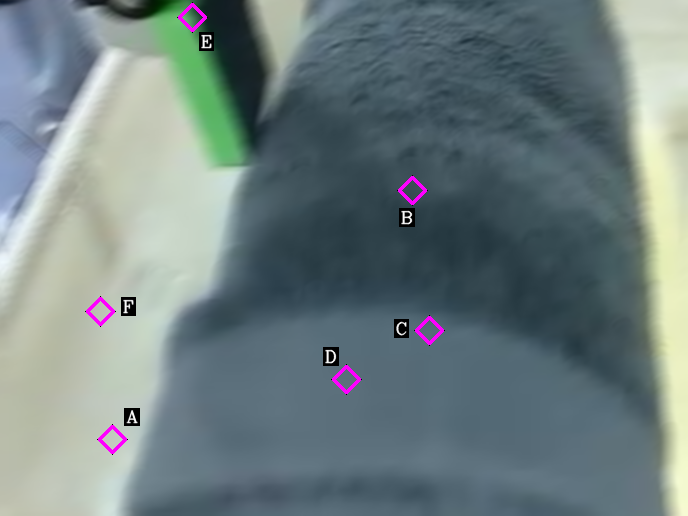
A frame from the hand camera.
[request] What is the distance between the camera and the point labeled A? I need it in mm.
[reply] 247
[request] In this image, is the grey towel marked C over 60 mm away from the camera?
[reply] Yes.
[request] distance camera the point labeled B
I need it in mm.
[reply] 121
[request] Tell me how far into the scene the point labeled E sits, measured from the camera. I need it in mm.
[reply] 118
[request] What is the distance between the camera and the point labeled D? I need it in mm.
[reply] 105
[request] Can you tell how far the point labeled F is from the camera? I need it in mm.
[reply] 245
